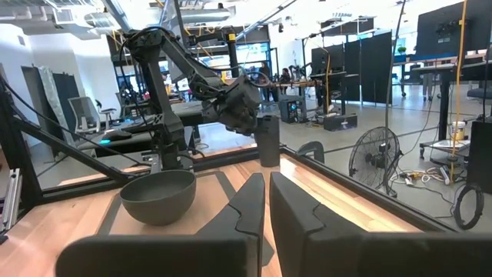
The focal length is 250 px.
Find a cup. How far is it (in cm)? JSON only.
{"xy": [268, 140], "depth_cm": 65.7}
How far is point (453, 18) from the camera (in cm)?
207.9
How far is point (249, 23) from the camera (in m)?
5.49
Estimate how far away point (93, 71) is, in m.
5.05
